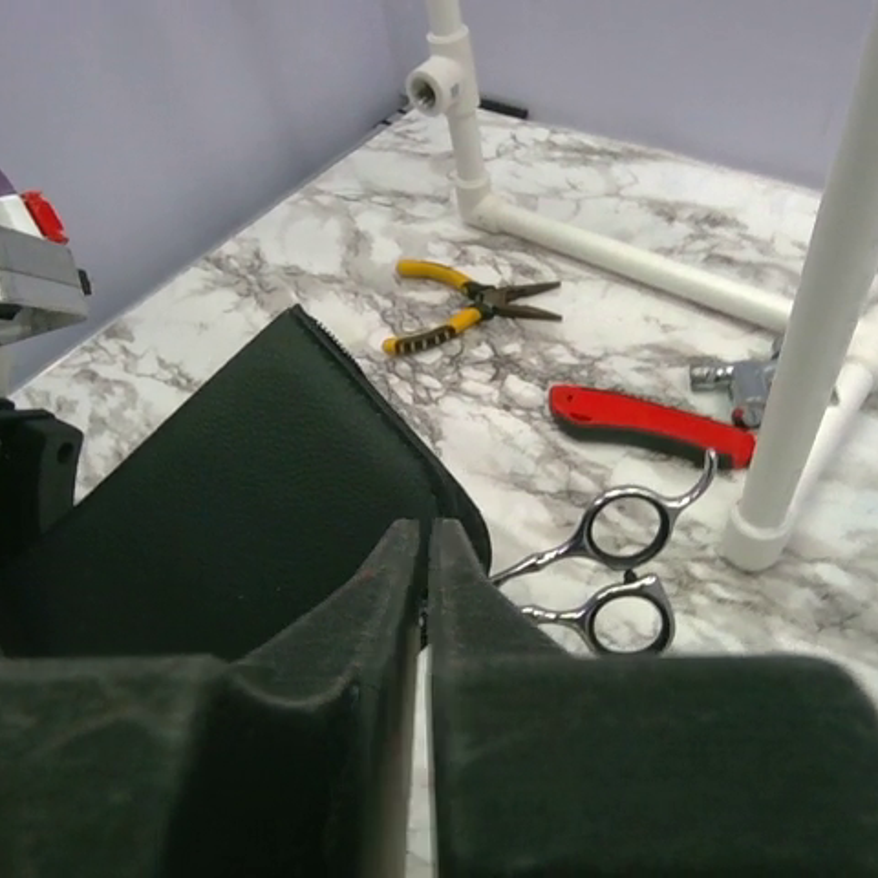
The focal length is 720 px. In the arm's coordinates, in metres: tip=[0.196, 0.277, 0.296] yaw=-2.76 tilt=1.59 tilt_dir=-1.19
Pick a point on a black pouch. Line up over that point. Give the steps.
Black pouch: at (260, 494)
Spot straight below the gripper: (524, 848)
Error right in the image ≈ -0.053 m
Error up in the image ≈ 0.039 m
Image right, in the arm's axes = (cos(yaw), sin(yaw)) = (cos(-2.76), sin(-2.76)) = (-0.928, -0.372)
Image up, in the arm's axes = (-sin(yaw), cos(yaw)) = (0.372, -0.928)
Move = error right × image right + error up × image up = -0.053 × (-0.928, -0.372) + 0.039 × (0.372, -0.928) = (0.064, -0.016) m
Target = tip + move = (0.196, 0.277) + (0.064, -0.016) = (0.260, 0.261) m
Length of the move = √(0.064² + (-0.016)²) = 0.066 m
Lined up before moving (within 0.02 m)? 0.066 ≥ 0.02, so no
